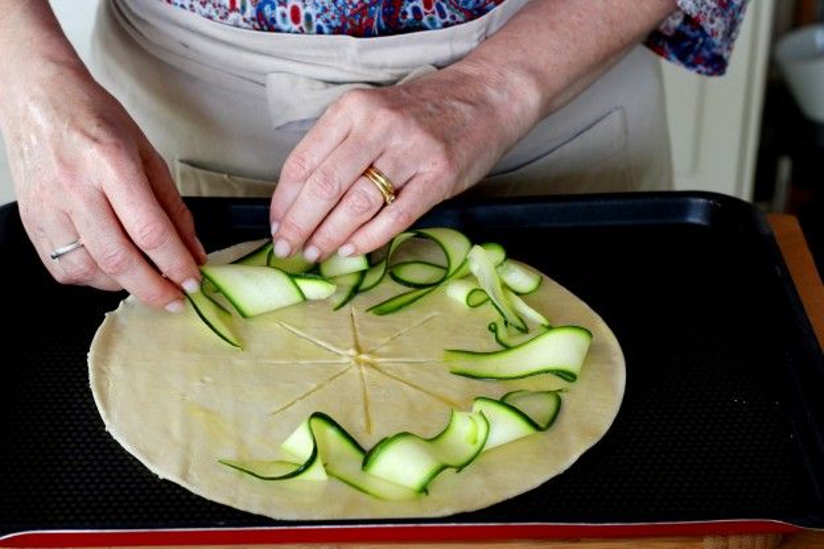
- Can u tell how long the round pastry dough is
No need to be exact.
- Approximately 28 cm
